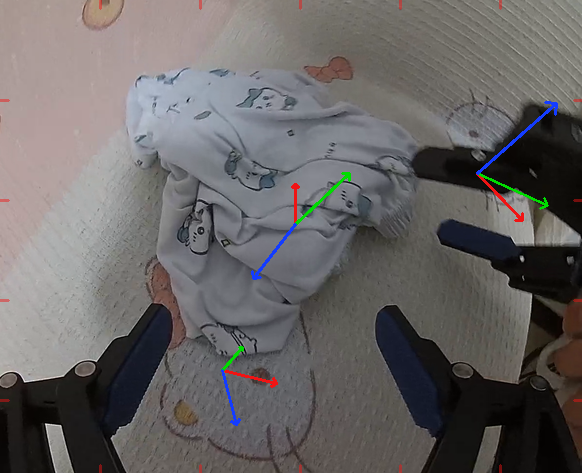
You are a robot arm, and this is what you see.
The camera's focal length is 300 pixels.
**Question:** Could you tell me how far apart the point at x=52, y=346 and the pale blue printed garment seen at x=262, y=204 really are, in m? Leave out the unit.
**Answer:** 0.168

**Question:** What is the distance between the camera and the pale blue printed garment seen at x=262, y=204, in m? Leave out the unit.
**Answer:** 0.170

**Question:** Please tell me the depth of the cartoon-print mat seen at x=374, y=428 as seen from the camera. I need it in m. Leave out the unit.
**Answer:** 0.141

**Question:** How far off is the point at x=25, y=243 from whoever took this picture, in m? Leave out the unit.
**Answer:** 0.165

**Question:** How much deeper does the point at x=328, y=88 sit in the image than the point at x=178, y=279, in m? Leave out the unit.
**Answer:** 0.099

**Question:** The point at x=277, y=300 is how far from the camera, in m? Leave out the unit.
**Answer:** 0.163

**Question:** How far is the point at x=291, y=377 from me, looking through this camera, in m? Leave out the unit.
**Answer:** 0.153

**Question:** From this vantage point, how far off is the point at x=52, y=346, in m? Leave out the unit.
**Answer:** 0.137

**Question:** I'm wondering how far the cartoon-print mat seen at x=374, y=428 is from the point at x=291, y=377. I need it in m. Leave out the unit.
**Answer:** 0.059

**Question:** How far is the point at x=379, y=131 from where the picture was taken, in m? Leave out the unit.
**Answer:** 0.186

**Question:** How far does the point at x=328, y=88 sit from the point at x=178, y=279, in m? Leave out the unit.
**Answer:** 0.218

